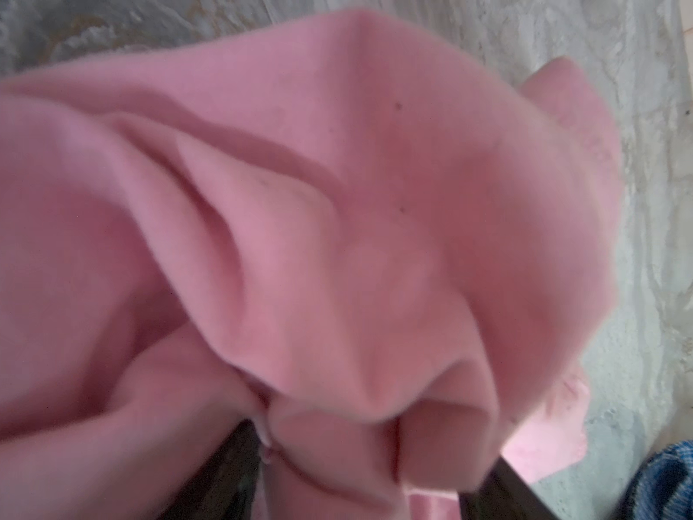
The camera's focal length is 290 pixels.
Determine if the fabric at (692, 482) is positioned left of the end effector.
No
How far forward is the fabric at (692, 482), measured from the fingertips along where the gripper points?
Approximately 0.063m.
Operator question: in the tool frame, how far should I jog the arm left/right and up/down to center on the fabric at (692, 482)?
Right: 0.257m / down: 0.146m.
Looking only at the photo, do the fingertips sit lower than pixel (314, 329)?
Yes.
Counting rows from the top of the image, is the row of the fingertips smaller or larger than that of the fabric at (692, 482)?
Smaller.
